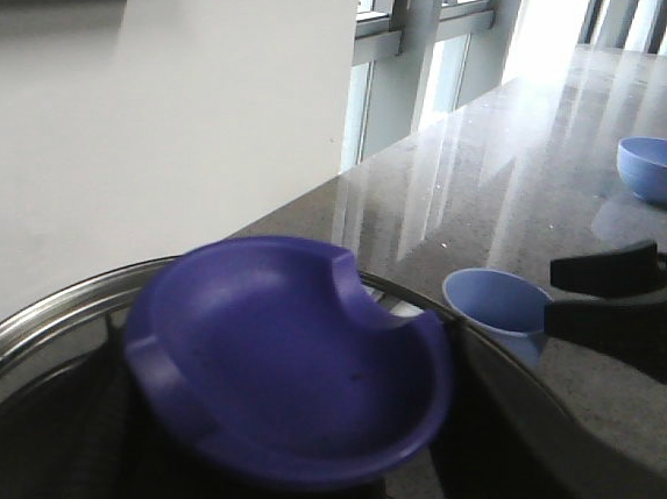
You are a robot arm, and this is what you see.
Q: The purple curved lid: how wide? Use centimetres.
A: approximately 5.3 cm
